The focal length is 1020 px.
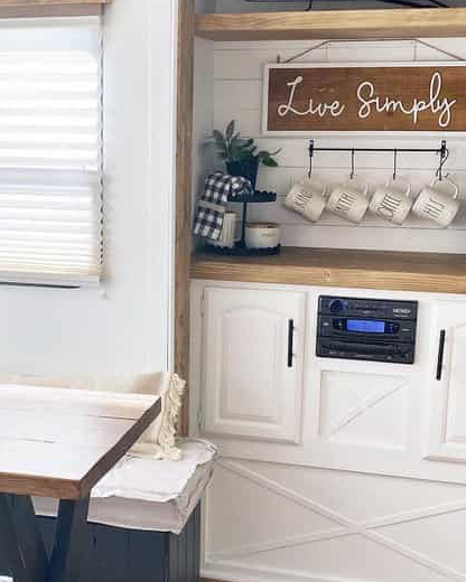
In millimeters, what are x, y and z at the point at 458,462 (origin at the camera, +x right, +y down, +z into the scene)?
(726, 557, 3401)

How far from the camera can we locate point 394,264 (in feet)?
11.3

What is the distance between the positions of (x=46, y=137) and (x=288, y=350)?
1079 millimetres

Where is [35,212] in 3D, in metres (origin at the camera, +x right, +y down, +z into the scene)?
(-0.67, -0.27, 3.42)

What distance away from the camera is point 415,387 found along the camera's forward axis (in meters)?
3.39

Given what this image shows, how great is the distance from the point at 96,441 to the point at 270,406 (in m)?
1.23

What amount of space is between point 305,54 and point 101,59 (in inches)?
31.8

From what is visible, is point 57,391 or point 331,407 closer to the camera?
point 57,391

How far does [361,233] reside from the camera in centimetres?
378

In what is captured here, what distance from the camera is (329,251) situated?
12.4ft

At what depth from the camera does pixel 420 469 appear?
11.3 ft

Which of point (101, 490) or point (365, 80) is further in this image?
point (365, 80)

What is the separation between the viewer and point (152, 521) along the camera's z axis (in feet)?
9.64

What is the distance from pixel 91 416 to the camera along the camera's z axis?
99.4 inches

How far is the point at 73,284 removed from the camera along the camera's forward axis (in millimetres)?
3413

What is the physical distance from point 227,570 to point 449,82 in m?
1.87

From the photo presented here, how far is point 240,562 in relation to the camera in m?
3.64

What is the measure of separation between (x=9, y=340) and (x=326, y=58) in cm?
151

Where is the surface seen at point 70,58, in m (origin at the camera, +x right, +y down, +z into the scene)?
(-0.53, -0.76, 3.29)

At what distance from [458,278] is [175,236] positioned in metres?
0.90
